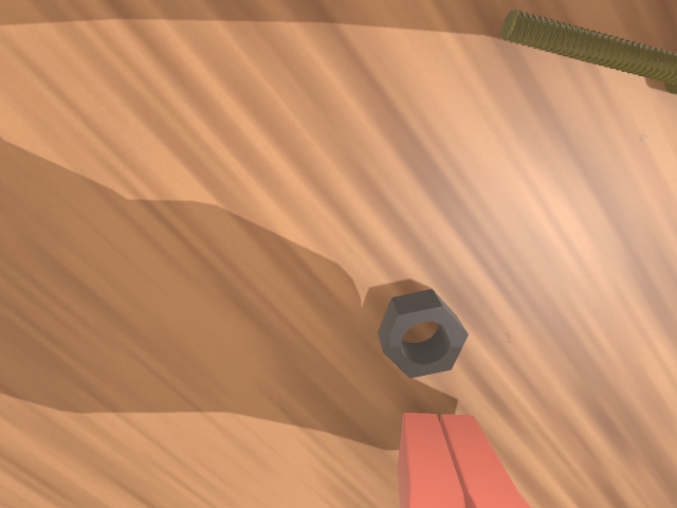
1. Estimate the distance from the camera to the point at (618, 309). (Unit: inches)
~3.9 inches
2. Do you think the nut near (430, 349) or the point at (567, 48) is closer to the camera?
the point at (567, 48)
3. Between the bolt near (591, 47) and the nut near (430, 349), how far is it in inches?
~2.6 inches
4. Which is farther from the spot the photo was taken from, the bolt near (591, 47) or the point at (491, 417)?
the point at (491, 417)
